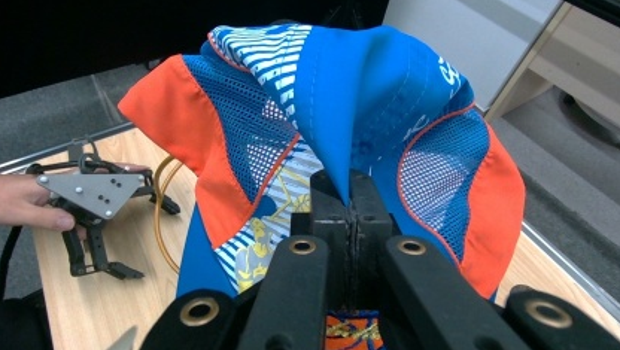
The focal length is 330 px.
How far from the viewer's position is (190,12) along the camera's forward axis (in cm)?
135.8

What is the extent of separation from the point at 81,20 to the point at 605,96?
1.875m

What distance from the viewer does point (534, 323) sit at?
0.052 meters

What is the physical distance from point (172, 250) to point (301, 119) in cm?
39.5

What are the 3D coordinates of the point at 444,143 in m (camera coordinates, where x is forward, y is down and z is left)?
(0.135, -0.013, -0.056)

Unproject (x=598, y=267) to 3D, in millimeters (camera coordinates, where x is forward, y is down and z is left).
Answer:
(1129, 325, -1015)

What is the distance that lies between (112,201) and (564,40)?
1454 millimetres

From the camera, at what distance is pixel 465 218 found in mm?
133

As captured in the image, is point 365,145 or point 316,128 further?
point 365,145

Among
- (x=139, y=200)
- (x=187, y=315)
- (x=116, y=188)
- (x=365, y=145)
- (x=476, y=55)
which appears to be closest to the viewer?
(x=187, y=315)

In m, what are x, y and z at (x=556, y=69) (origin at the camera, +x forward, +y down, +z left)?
(1.191, -0.394, -0.918)

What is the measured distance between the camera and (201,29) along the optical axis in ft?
4.745

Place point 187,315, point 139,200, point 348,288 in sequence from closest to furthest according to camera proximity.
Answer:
point 187,315 → point 348,288 → point 139,200

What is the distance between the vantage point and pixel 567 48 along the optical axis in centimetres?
113.9

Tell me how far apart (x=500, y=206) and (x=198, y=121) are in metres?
0.136

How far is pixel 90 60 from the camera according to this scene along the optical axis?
1.295 m

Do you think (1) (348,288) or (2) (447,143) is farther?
(2) (447,143)

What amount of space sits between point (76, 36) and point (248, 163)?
1449 millimetres

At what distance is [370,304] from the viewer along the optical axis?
0.273 ft

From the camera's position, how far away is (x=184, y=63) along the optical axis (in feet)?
0.437

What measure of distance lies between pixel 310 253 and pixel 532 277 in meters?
0.506

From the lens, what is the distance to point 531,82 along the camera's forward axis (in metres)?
1.442
